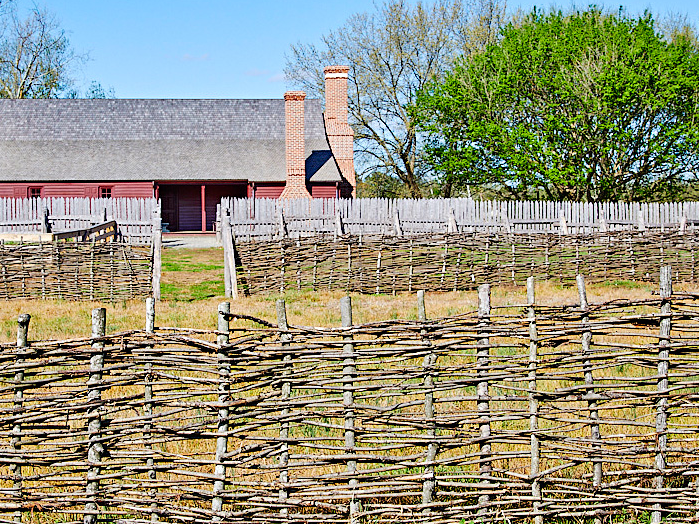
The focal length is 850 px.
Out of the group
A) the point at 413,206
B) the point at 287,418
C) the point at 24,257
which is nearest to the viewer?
the point at 287,418

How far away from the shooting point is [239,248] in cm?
1508

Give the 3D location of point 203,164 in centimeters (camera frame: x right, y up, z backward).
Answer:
(-593, 396, -3442)

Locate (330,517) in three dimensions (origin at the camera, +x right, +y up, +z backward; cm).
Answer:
(-10, -134, -448)

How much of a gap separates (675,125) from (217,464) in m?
30.7

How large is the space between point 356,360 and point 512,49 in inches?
1256

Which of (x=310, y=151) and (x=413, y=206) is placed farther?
(x=310, y=151)

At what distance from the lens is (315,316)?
39.7ft

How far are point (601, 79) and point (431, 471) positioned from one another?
2935cm

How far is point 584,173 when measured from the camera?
32914mm

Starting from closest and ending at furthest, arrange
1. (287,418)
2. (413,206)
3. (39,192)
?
(287,418) → (413,206) → (39,192)

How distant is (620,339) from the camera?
385 inches

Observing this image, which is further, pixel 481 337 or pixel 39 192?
pixel 39 192

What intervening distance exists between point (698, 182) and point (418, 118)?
12.3 meters

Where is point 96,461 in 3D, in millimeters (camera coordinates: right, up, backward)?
(-1307, -1031, -4357)

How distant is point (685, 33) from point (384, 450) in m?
31.5

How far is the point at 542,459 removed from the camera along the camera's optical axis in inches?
190

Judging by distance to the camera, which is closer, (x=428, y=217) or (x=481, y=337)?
(x=481, y=337)

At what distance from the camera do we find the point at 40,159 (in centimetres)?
3375

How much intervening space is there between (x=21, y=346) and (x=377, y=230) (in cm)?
2254

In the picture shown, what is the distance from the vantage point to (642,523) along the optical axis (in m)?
4.76

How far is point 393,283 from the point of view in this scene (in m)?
15.5

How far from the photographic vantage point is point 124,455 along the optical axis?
4341mm
